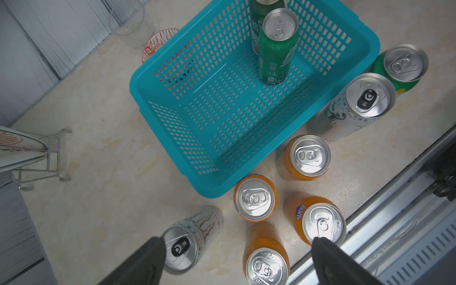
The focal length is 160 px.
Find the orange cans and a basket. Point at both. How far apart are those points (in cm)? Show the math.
Orange cans: pixel (255, 198), depth ~ 21.9 cm
Basket: pixel (170, 126), depth ~ 29.5 cm
Offset in the image plane ~ 17.9 cm
Depth offset = 29.5 - 21.9 = 7.6 cm
Distance = sqrt(offset in the image plane**2 + depth offset**2) = sqrt(17.9**2 + 7.6**2) = 19.4 cm
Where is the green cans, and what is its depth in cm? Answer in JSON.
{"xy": [276, 49], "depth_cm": 25.2}
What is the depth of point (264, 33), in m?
0.248
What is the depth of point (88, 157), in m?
0.391
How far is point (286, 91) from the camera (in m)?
0.346
